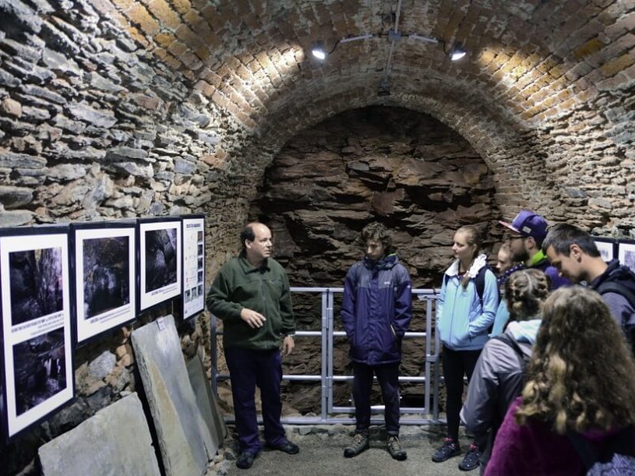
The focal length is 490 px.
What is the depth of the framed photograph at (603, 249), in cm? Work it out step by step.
Edge pixels: (605, 237), (605, 261)
Physical span ≈ 20.4 cm
Apparent span = 261 - 237 = 24 px
Depth = focal length * physical span / apparent span = 490 * 20.4 / 24 = 416.5 cm
